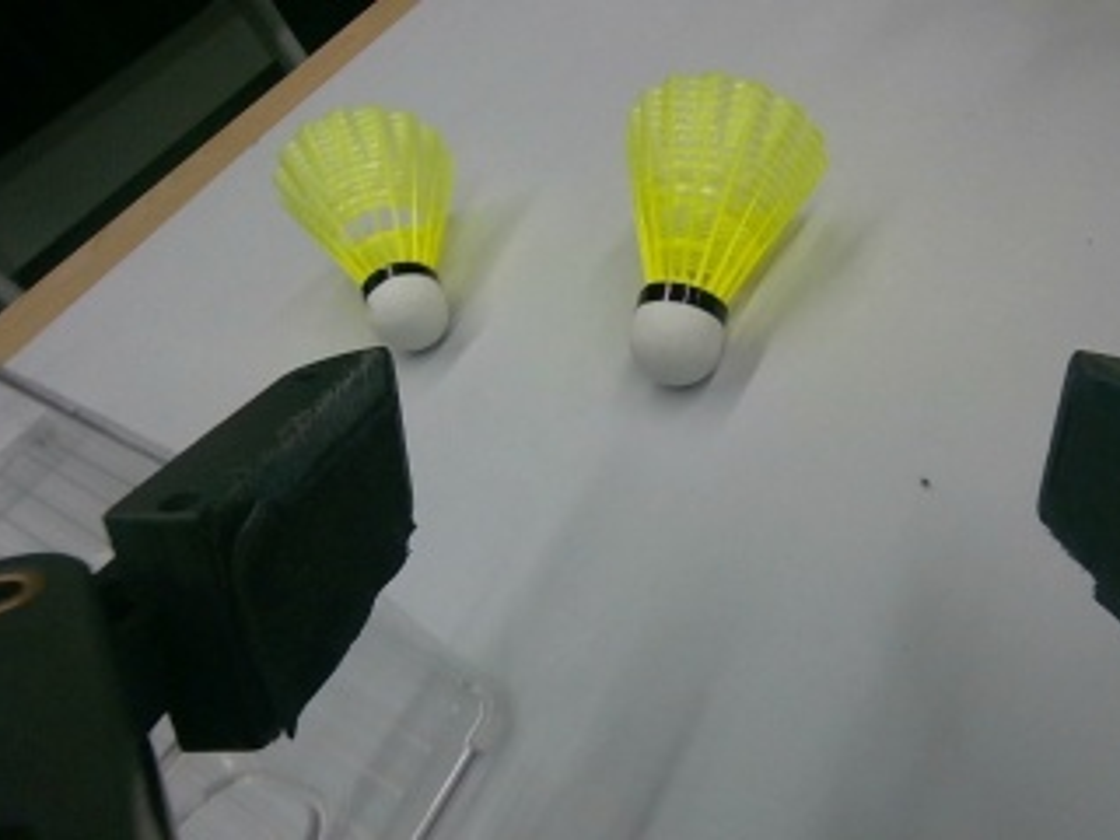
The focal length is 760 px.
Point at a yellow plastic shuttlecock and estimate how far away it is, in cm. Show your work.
Position in the image: (729, 162)
Opposite edges: (726, 75), (726, 320)
Span in pixels = 320 - 75 = 245 px
True span ≈ 7.4 cm
Distance = focal length · true span / span in pixels = 760 · 7.4 / 245 = 23.0 cm
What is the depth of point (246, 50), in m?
1.628
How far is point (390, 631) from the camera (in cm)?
19.6
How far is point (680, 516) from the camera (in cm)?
19.6
